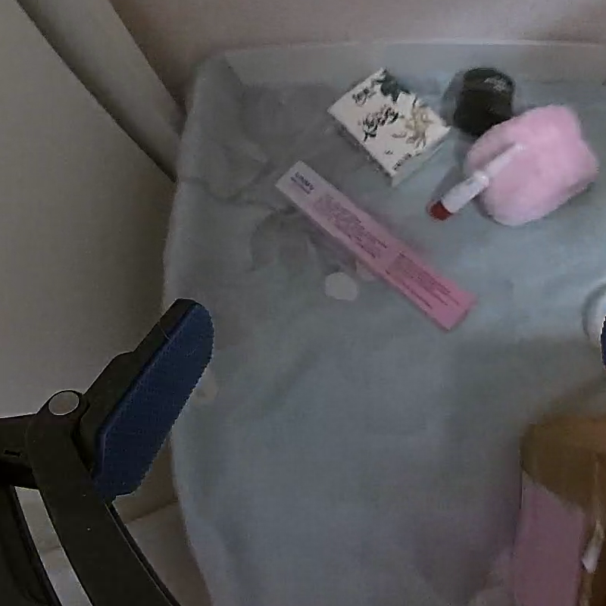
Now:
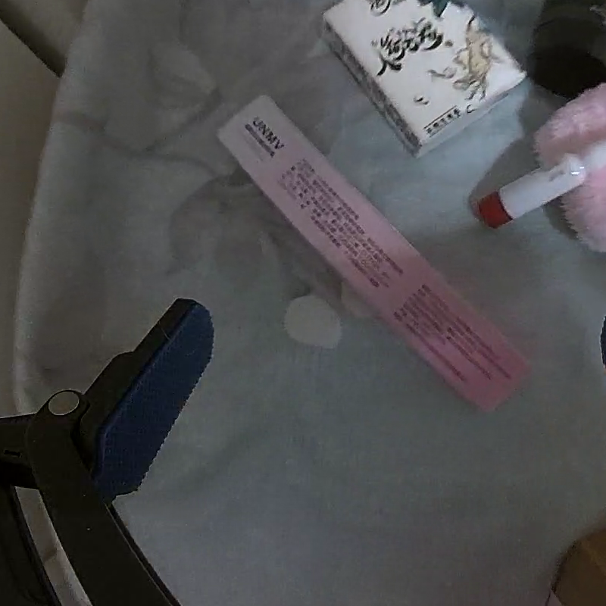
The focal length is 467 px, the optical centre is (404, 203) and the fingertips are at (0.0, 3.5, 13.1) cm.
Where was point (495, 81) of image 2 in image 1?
[431, 135]
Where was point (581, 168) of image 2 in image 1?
[484, 176]
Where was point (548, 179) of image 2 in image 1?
[466, 185]
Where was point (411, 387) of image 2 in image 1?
[403, 321]
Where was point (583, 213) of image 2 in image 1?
[491, 203]
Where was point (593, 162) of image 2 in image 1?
[490, 172]
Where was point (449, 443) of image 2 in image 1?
[430, 355]
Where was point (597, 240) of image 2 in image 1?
[503, 218]
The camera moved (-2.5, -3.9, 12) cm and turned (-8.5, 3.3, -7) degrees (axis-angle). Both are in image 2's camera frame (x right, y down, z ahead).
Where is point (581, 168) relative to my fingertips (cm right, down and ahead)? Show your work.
Same point in image 1: (484, 176)
Lens distortion: small
Corrected for the turn = (484, 176) rotated by (8.5, -3.3, 7) degrees = (465, 115)
Parallax in x = 465 − 581 = -116 px
Pixels from centre = 465 − 404 = 61 px
Depth = (focal length × move right − pixels from centre × move ahead) / parallax = (467 × (-2.5) − 61 × 12) / (-116) = (-1167.5 − 732) / (-116) = -1899.5 / (-116) = 16.4 cm
Right of the camera ≈ 6.6 cm
Down from the camera ≈ -1.3 cm
From the fingertips = (right, down, depth) − fingertips = (6.6, -1.3, 16.4) − (0.0, 3.5, 13.1) = (6.6, -4.8, 3.3) cm
Between the fingers? no
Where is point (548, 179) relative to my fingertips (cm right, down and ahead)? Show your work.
Same point in image 1: (466, 185)
Lens distortion: small
Corrected for the turn = (466, 185) rotated by (8.5, -3.3, 7) degrees = (446, 121)
Parallax in x = 446 − 548 = -102 px
Pixels from centre = 446 − 404 = 42 px
Depth = (focal length × move right − pixels from centre × move ahead) / parallax = (467 × (-2.5) − 42 × 12) / (-102) = (-1167.5 − 504) / (-102) = -1671.5 / (-102) = 16.4 cm
Right of the camera ≈ 5.2 cm
Down from the camera ≈ -0.9 cm
From the fingertips = (right, down, depth) − fingertips = (5.2, -0.9, 16.4) − (0.0, 3.5, 13.1) = (5.2, -4.4, 3.3) cm
Between the fingers? no
